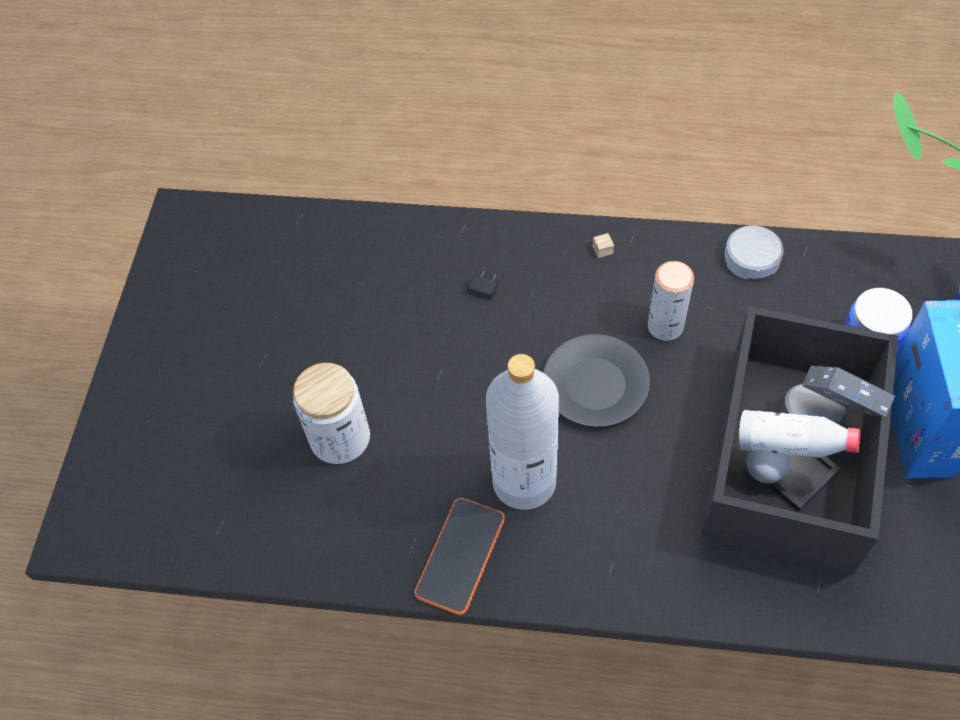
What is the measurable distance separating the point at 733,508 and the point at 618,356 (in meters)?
0.326

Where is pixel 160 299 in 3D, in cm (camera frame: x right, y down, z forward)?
(-49.8, -9.4, 169.3)

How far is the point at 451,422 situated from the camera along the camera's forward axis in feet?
5.110

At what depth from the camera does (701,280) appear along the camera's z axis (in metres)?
1.665

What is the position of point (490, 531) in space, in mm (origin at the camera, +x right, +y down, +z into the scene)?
(14, 231, 1460)

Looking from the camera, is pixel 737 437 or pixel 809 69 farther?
pixel 809 69

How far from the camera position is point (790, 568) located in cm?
142.2

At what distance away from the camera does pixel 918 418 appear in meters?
1.424

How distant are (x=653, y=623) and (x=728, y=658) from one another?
0.674 meters

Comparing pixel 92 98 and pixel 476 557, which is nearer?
pixel 476 557

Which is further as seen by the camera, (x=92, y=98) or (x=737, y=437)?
(x=92, y=98)

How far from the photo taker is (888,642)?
1367 millimetres

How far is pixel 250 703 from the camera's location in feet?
6.522

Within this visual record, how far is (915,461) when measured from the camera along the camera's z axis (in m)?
1.439

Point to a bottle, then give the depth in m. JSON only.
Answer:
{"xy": [523, 434], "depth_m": 1.291}

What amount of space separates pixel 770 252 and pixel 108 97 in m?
1.892

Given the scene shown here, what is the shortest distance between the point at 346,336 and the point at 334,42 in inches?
58.35

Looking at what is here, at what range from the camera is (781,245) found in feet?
5.413

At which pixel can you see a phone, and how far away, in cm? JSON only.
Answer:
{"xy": [459, 556], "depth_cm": 144.3}
